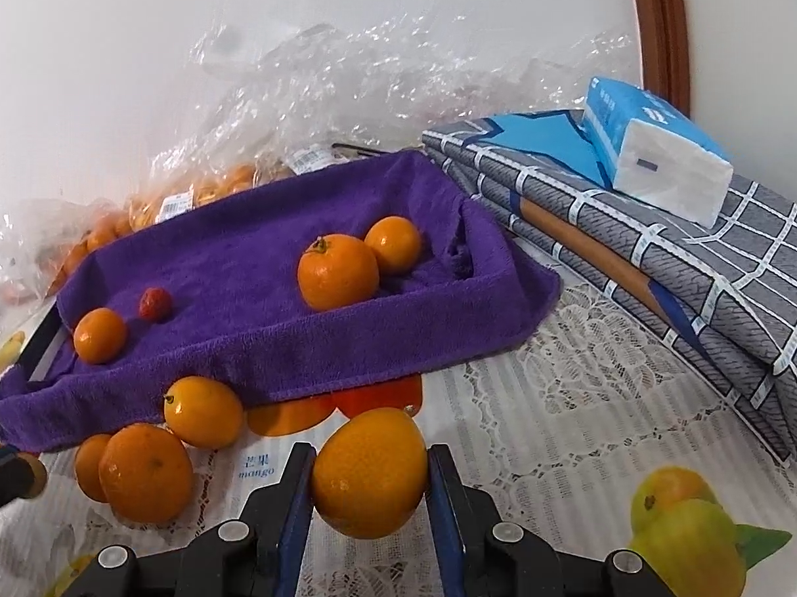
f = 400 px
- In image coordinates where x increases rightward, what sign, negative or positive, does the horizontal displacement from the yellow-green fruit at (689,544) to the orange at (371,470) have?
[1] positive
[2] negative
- [2]
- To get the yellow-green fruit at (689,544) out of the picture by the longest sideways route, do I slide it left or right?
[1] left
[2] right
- [1]
